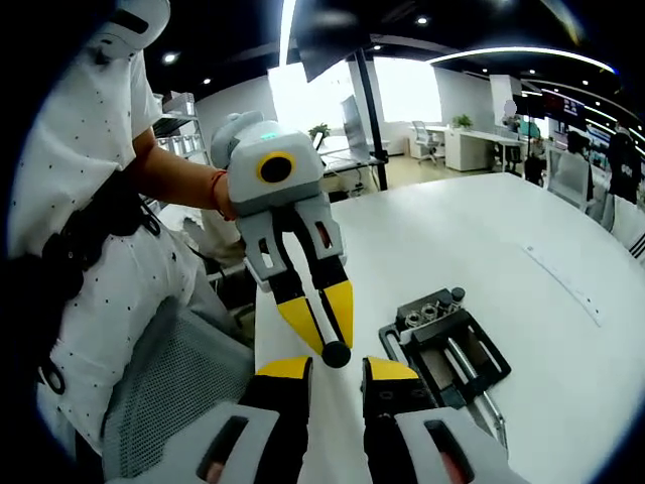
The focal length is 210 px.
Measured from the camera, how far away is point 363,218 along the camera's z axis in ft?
1.906

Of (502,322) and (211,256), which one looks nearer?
(502,322)

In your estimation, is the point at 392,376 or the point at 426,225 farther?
the point at 426,225

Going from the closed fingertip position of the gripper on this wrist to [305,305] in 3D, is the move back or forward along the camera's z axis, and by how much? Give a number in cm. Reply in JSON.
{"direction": "forward", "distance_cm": 2.1}

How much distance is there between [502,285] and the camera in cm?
29.1

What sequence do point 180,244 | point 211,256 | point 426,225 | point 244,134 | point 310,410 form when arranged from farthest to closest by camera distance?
point 211,256 → point 426,225 → point 180,244 → point 310,410 → point 244,134

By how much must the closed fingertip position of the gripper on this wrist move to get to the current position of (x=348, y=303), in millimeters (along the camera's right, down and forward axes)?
(7, -28, 25)

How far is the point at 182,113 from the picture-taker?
1.699 m

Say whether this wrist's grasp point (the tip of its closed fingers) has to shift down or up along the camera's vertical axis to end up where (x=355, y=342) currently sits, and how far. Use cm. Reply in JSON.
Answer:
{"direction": "down", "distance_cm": 5.9}

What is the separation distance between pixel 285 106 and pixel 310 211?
4.412 meters

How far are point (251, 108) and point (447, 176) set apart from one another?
149.85 inches

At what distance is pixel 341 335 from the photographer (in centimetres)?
14.5

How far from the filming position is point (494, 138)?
89.07 inches

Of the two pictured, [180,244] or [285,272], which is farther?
[180,244]

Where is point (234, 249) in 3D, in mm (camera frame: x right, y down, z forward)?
(-433, -30, 868)

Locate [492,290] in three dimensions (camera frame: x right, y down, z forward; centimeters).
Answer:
(27.5, 6.0, 29.0)

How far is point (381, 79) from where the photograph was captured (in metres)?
3.283

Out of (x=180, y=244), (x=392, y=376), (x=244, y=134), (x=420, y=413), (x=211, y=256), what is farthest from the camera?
(x=211, y=256)

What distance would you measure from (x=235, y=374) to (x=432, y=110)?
5.483 m

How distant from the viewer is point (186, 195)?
0.831 ft

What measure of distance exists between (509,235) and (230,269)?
99.2cm

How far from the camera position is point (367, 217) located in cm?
58.1

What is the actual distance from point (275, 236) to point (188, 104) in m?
3.117

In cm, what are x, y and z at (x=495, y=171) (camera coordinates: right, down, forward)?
(309.1, -160.7, 295.8)

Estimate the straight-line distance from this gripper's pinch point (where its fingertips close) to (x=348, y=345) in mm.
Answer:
18

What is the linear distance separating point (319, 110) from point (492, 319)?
4.427m

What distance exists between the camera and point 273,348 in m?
0.293
